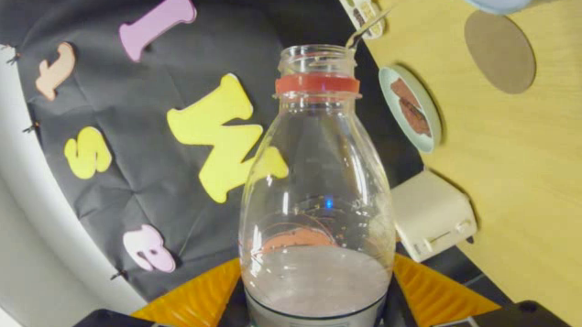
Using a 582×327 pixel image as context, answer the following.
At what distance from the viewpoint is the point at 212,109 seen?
853 millimetres

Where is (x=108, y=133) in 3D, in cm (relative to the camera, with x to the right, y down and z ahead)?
(-67.2, -11.1, 95.4)

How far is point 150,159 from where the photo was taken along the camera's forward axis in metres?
0.95

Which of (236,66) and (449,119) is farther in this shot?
(236,66)

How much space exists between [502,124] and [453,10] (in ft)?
0.58

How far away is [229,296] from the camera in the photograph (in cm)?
10.7

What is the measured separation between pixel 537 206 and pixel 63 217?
178.0 centimetres

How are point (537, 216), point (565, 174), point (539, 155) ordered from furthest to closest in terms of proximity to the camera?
1. point (537, 216)
2. point (539, 155)
3. point (565, 174)

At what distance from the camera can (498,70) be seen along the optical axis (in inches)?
10.32

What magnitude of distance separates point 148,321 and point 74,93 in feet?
4.06

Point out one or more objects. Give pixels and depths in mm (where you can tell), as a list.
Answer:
- cream box [434,214]: 511 mm
- clear plastic bottle [314,210]
- round brown coaster [499,51]: 239 mm

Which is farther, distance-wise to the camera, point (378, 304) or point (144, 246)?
point (144, 246)

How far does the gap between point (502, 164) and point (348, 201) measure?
0.39m

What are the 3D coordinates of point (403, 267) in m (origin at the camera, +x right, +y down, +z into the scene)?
(0.049, 0.054, 0.121)

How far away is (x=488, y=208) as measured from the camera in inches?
18.76

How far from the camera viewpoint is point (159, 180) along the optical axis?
973mm

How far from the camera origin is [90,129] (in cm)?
96.9

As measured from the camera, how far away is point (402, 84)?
521 mm
